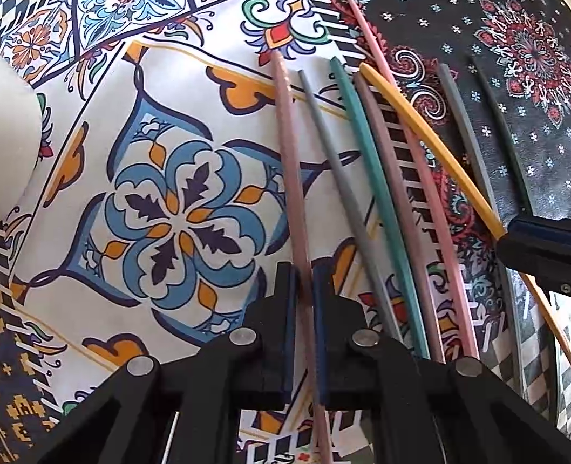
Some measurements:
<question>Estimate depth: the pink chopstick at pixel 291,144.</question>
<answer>around 5.3 in</answer>
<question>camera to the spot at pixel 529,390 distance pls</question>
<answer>around 5.2 in</answer>
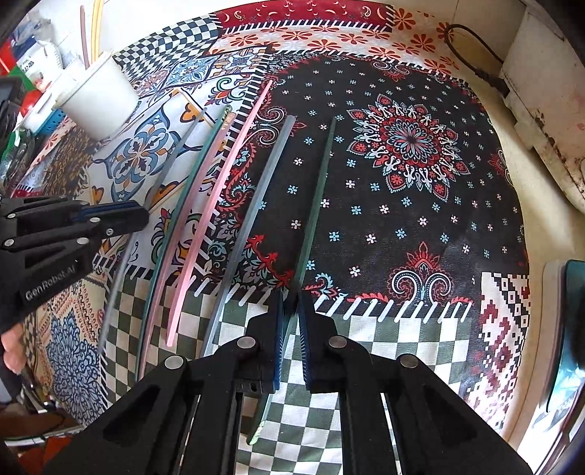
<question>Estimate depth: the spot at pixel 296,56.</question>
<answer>around 7.8 in</answer>
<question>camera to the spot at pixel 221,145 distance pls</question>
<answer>around 6.6 in</answer>
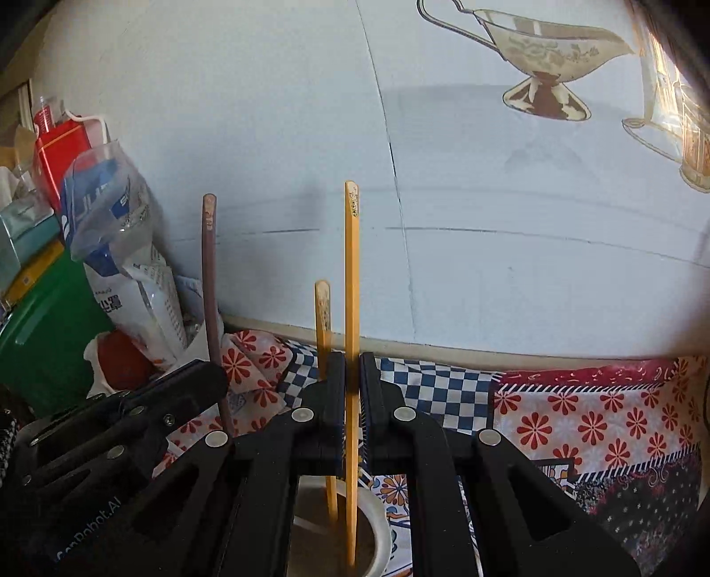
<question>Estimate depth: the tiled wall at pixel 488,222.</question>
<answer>around 6.2 in</answer>
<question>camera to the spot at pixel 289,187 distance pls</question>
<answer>around 7.7 in</answer>
